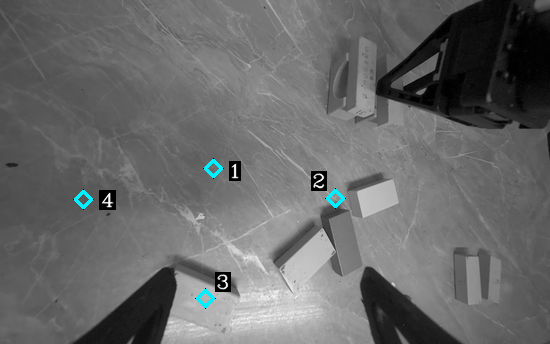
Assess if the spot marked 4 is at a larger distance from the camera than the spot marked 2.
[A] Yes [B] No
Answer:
B
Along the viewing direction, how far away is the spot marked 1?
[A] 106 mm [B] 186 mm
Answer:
B
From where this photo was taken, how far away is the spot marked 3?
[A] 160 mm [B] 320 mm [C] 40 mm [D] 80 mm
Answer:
A
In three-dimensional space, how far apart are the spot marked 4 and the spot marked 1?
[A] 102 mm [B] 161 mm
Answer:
A
